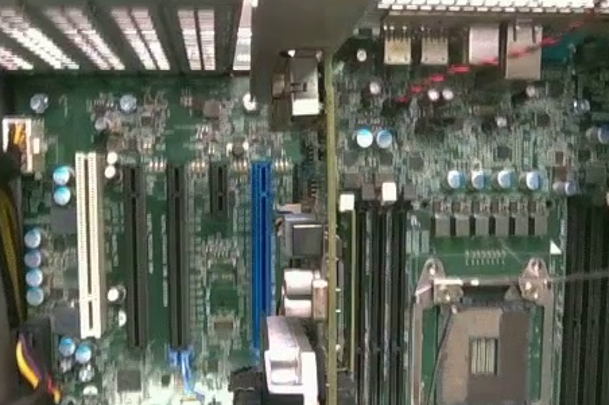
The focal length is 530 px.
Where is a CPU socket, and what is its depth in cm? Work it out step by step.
Location: (485, 349)
Opposite edges: (411, 349), (553, 349)
Span in pixels = 553 - 411 = 142 px
Actual span: about 7.7 cm
Depth = focal length * actual span / span in pixels = 530 * 7.7 / 142 = 28.7 cm
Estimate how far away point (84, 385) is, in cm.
26.2
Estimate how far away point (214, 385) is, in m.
0.266
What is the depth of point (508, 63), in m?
0.237
